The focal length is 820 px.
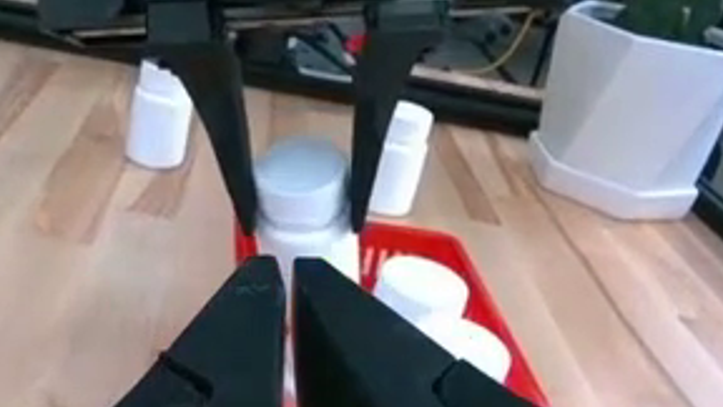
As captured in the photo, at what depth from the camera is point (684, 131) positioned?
63.7 centimetres

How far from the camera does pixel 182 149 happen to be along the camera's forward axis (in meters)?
0.55

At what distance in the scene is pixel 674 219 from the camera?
0.68 m

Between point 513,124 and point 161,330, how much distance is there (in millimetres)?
481

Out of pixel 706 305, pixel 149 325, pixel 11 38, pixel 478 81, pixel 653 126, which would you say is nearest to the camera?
pixel 149 325

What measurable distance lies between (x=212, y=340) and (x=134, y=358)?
301mm

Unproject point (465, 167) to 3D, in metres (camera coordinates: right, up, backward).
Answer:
(0.079, 0.030, -0.676)

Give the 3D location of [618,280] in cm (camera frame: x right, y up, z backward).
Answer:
(16.2, -4.8, -56.3)

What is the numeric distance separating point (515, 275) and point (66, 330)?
0.926 ft

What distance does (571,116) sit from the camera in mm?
656

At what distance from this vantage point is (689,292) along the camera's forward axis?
0.57 meters

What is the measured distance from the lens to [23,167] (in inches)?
19.38

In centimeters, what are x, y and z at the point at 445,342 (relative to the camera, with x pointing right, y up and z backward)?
(2.8, -4.9, -30.3)

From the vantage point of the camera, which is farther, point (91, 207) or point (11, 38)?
point (11, 38)

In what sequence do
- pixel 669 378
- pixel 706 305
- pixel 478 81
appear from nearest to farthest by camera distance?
pixel 669 378
pixel 706 305
pixel 478 81

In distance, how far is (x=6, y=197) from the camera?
45.5 cm

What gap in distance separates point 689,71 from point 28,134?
18.24 inches

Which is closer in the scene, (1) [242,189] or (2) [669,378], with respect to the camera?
(1) [242,189]

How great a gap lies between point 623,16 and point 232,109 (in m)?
0.46

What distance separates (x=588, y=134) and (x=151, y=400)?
0.61 metres

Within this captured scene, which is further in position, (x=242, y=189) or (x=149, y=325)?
(x=149, y=325)

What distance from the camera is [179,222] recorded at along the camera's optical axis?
484 millimetres

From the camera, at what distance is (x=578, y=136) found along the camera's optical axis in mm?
654
